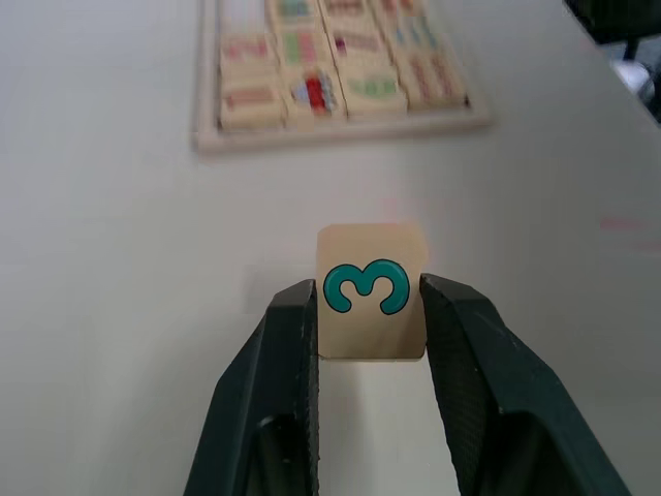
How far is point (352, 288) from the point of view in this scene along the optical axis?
0.327ft

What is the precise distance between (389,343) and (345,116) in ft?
0.391

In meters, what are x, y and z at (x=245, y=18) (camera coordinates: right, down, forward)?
(-0.049, -0.128, 0.220)

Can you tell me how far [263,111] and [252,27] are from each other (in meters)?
0.069

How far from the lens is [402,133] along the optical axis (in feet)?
0.588

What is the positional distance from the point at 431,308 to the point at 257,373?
4.4cm

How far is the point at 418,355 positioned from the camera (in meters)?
0.095

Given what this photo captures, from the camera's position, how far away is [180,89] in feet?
0.642

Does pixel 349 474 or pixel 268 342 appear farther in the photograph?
pixel 349 474

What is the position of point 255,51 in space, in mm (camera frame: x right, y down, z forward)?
(-40, -101, 203)

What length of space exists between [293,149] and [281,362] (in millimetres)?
125

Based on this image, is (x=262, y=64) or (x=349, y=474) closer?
(x=349, y=474)

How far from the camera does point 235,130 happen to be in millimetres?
177

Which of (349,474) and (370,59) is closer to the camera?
(349,474)

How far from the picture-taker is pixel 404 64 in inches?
7.88

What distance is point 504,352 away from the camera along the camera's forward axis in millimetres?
66

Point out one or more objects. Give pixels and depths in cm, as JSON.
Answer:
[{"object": "puzzle board", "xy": [336, 71], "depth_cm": 19.5}]

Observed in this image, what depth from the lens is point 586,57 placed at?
0.697ft
